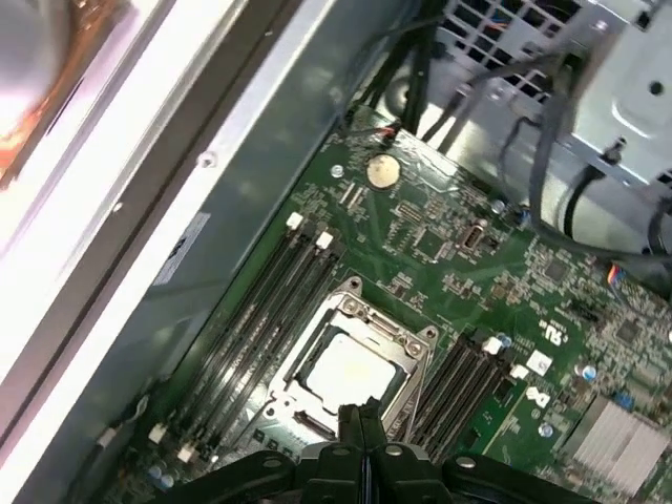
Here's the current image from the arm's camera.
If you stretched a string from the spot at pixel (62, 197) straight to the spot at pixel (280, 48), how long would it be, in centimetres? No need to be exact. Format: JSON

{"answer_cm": 24}

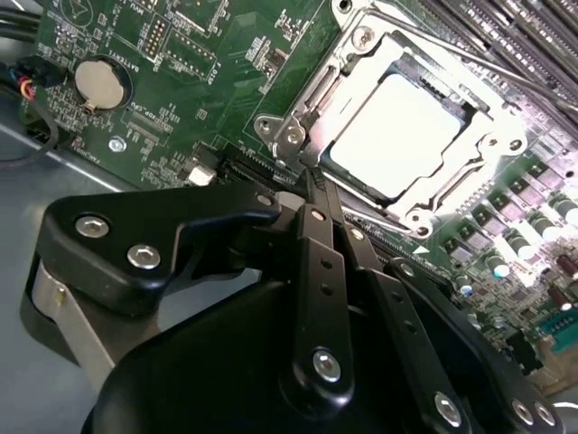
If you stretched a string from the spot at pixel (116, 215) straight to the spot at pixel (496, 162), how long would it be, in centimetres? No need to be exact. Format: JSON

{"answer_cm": 16}

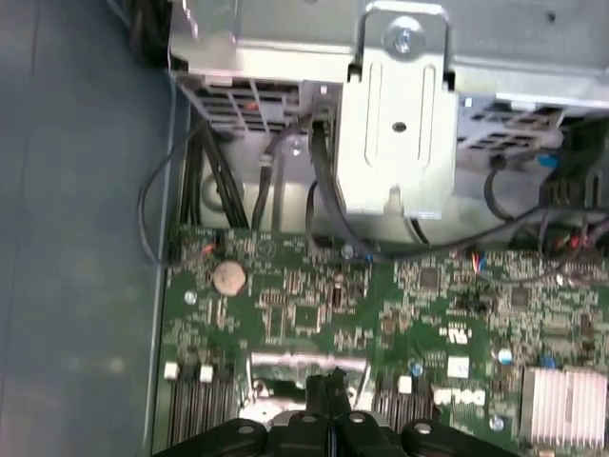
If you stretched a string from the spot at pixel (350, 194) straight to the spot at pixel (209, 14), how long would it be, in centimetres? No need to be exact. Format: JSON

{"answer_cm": 9}

